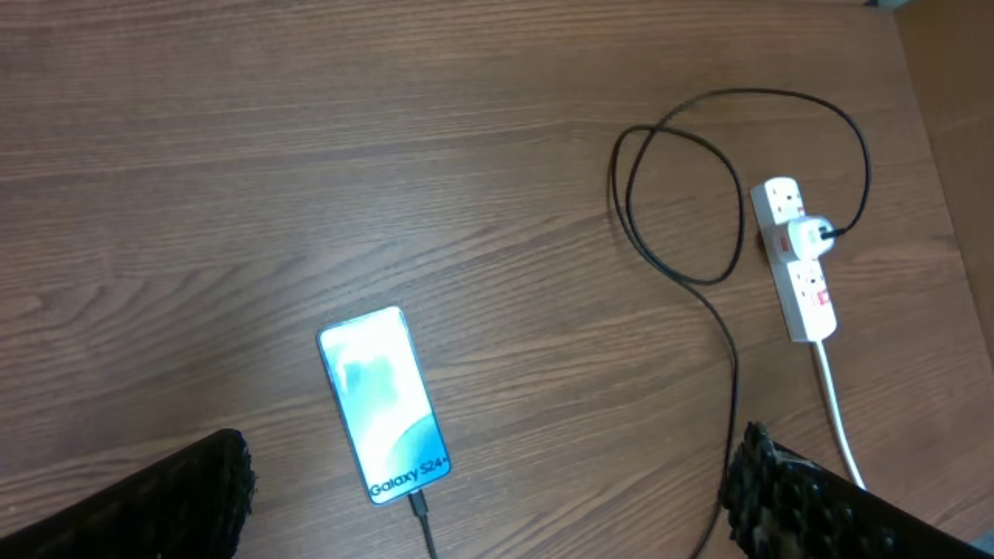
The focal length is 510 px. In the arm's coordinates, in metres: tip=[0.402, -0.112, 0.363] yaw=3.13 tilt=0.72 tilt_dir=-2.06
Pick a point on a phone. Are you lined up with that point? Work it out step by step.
Phone: pixel (367, 347)
Where the gripper would land if lowered straight down: (335, 386)
Offset right in the picture: about 0.024 m
Offset up in the picture: about 0.033 m
Picture right, in the arm's axes = (cos(yaw), sin(yaw)) = (cos(3.13), sin(3.13)) = (-1.000, 0.012)
Picture up, in the arm's axes = (-sin(yaw), cos(yaw)) = (-0.012, -1.000)
Move = offset right * picture right + offset up * picture up = 0.024 * (-1.000, 0.012) + 0.033 * (-0.012, -1.000) = (-0.024, -0.033) m
Goal = tip + move = (0.402, -0.112) + (-0.024, -0.033) = (0.378, -0.145) m
Length of the move = sqrt((-0.024)^2 + (-0.033)^2) = 0.041 m
Lined up (within 0.02 m)? 0.041 >= 0.02, so no
